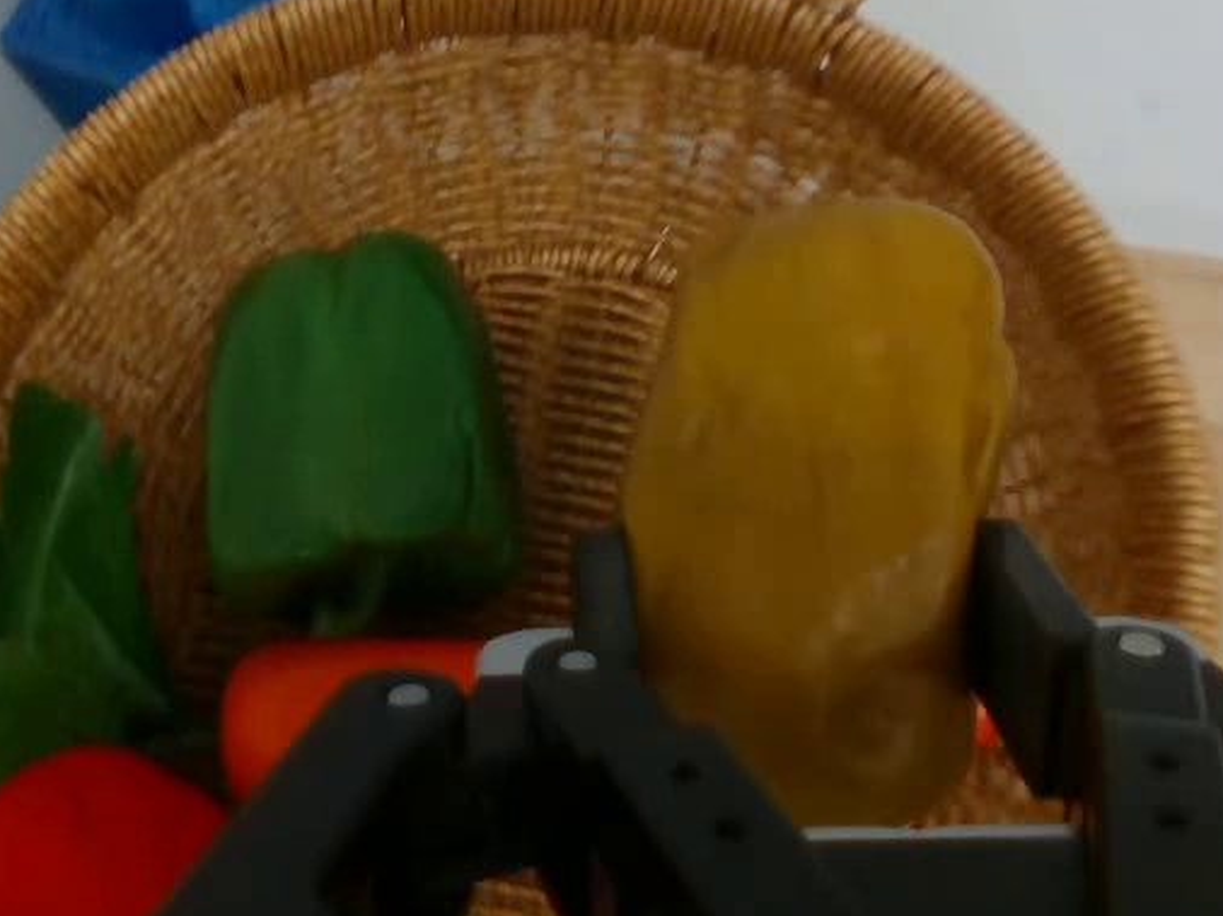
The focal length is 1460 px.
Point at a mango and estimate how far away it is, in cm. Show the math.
Position in the image: (827, 462)
Endpoints: (625, 487), (973, 527)
Apparent size = sqrt((973 - 625)^2 + (527 - 487)^2) = 350 px
Real size: about 4.4 cm
Distance = focal length * real size / apparent size = 1460 * 4.4 / 350 = 18.4 cm
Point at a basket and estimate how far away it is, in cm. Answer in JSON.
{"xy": [1093, 341], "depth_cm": 30.1}
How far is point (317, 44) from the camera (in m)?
0.341
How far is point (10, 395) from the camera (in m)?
0.335
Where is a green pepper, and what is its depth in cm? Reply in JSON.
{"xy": [356, 438], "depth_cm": 30.9}
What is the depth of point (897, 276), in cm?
18.5
